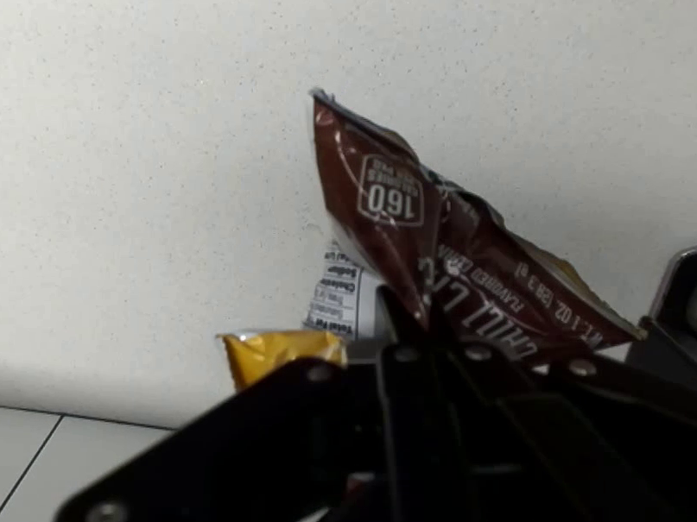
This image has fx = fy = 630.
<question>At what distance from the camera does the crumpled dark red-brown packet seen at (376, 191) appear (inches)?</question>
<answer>6.1</answer>
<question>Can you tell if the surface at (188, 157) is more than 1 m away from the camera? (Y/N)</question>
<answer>N</answer>
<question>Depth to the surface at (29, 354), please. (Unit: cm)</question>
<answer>84.0</answer>
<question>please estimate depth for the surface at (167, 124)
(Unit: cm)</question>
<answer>70.2</answer>
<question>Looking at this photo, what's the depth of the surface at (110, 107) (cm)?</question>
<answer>69.5</answer>
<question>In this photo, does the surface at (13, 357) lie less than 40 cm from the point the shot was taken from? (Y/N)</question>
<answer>N</answer>
